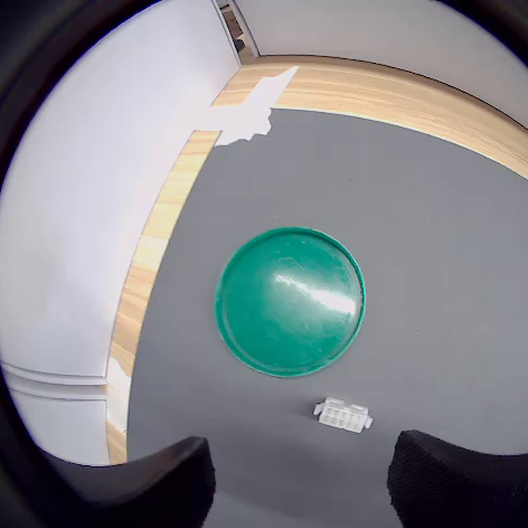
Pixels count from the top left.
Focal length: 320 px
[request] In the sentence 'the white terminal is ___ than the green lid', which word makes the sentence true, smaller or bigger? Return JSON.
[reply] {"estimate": "smaller"}
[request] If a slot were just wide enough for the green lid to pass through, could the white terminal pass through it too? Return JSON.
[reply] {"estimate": "yes"}
